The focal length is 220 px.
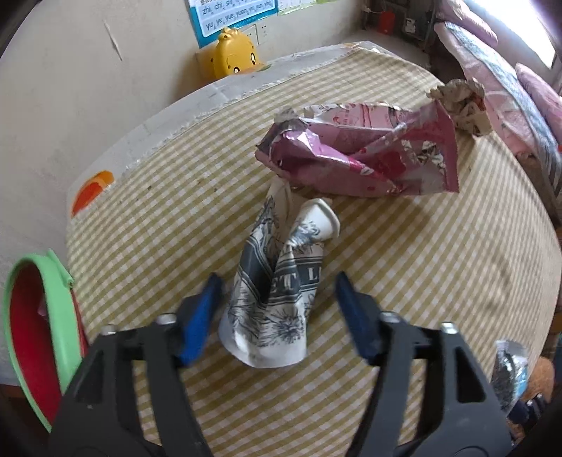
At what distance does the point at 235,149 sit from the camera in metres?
0.16

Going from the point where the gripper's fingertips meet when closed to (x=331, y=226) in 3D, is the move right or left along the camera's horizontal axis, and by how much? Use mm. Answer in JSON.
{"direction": "right", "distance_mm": 24}

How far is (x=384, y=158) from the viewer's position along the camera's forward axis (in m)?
0.12

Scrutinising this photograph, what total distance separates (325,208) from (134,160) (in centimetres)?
18.3

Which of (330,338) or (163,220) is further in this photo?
(163,220)

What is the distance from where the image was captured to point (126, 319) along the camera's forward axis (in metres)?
0.11

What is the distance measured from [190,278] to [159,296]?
0.088ft

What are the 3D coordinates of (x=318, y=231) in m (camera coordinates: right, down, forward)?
(0.017, 0.004, 0.096)

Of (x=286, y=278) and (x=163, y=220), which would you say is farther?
(x=163, y=220)

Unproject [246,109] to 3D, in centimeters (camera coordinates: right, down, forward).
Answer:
(-3.1, -10.4, 18.1)

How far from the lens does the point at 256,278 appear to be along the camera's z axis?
9.5 centimetres

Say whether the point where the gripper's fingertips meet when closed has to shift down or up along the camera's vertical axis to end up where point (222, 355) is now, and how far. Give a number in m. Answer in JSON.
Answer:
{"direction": "down", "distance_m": 0.044}

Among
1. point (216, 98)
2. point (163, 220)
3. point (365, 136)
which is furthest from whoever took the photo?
point (216, 98)

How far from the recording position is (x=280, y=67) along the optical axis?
0.21 metres

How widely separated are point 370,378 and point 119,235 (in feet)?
0.68

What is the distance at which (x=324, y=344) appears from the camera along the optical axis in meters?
0.11

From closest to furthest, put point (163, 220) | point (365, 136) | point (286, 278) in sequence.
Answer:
point (286, 278)
point (365, 136)
point (163, 220)

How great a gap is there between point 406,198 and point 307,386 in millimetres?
145

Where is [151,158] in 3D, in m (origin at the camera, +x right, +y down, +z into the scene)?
(-0.116, -0.057, 0.166)

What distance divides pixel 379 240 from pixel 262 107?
0.15 metres

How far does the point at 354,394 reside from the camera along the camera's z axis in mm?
94

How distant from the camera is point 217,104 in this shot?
0.616 feet

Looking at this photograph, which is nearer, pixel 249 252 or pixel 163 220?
pixel 249 252

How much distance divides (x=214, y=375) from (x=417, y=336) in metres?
0.11

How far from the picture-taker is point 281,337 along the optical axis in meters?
0.08

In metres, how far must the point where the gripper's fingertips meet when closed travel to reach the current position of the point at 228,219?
0.05

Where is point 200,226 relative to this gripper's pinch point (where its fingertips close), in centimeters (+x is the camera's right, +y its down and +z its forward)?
(-5.3, -3.1, 0.8)
